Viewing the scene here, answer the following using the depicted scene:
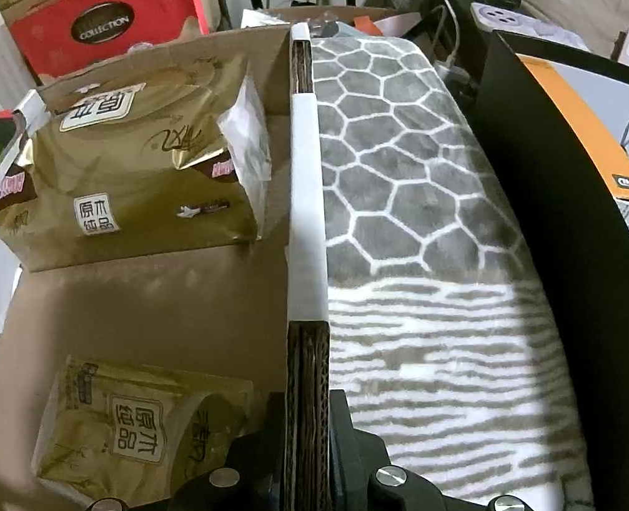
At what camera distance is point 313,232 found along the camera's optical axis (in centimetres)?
9.6

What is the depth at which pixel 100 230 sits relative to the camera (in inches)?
5.69

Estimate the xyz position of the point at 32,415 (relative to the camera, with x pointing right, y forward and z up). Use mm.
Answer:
(-128, 128, -68)

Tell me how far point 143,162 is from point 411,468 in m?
0.15

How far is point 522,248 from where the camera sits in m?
0.17

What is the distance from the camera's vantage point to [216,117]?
0.457 ft

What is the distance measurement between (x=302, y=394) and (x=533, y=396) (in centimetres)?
10.4

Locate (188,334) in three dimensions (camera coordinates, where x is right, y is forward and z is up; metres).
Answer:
(-0.051, 0.146, -0.031)

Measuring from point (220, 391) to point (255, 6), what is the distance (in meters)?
0.91

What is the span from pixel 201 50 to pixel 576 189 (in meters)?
0.20

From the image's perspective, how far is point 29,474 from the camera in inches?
4.43

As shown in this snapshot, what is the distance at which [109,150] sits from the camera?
5.16 inches

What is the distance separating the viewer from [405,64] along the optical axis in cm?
26.2

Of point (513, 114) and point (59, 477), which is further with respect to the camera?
point (513, 114)

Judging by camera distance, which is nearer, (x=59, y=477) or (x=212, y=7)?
(x=59, y=477)

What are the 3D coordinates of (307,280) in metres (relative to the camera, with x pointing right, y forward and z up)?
(-0.002, 0.088, -0.006)

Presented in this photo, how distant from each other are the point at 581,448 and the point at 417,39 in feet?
2.22

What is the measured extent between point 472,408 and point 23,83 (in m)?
0.89

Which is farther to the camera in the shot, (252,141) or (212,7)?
(212,7)

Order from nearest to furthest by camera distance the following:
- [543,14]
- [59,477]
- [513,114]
[59,477] → [513,114] → [543,14]

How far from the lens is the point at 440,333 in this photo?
145mm

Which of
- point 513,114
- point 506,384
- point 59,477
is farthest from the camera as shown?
point 513,114

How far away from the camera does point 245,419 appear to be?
0.11 metres
